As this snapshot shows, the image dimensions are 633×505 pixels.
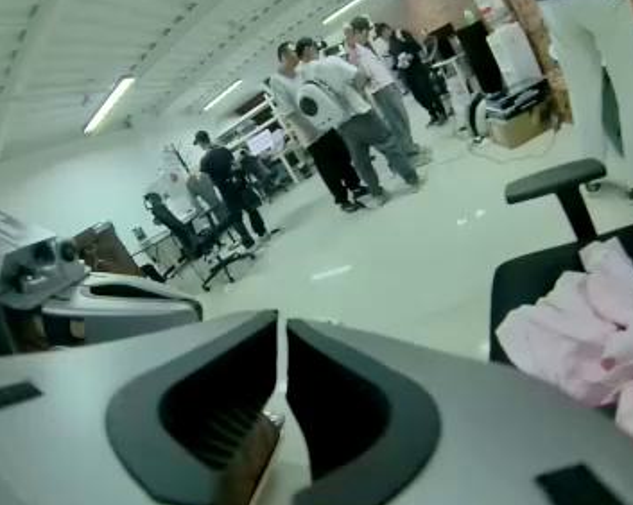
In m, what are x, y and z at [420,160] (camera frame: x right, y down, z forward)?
(1.139, -0.937, 2.716)

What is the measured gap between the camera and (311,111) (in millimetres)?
1928

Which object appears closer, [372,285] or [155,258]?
[372,285]

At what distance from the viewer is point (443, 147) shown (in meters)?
2.75

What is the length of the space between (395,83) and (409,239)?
1665 mm

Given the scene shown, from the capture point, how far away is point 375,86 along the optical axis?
2293 mm

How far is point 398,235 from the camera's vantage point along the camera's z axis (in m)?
1.97

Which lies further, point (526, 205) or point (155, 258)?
point (155, 258)

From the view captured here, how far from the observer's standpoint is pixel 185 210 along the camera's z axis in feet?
12.35

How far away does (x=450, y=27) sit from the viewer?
9.510 ft

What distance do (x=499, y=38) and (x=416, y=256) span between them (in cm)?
235.8

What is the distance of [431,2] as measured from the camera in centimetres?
314.2

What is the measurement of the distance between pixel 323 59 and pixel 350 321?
1.91 meters

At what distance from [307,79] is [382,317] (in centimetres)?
180.3

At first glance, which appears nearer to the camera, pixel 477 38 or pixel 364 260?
pixel 364 260

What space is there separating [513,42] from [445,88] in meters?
2.35

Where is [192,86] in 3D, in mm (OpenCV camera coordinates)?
(-2175, -2833, 3795)

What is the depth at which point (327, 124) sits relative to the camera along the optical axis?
78.25 inches

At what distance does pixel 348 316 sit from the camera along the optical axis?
157.9 centimetres

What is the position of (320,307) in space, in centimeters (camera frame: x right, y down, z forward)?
(2.5, 34.8, 177.1)

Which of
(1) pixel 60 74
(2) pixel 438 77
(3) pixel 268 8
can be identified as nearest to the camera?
(1) pixel 60 74

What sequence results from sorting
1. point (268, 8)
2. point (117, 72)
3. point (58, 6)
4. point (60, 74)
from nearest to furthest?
point (58, 6) → point (60, 74) → point (117, 72) → point (268, 8)

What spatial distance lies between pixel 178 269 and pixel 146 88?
10.275ft
